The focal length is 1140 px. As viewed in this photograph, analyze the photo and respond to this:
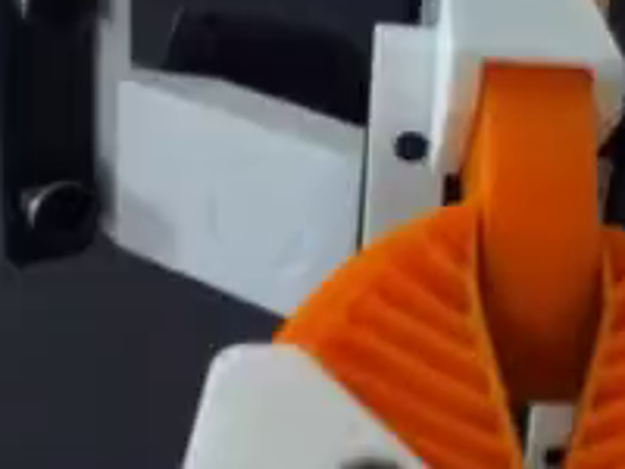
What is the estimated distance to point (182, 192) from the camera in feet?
1.122

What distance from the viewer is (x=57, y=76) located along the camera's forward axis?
13.56 inches

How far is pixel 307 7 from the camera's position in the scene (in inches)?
117.54

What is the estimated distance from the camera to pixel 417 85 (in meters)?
0.266

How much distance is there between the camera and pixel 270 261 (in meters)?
0.330

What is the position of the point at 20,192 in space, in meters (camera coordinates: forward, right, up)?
(0.360, -0.085, 0.013)

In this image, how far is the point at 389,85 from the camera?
0.889 ft

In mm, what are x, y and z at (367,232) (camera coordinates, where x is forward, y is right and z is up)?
(292, 14, 0)

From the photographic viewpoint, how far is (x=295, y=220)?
321mm

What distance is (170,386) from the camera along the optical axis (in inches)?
92.38

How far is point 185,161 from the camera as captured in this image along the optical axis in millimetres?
338
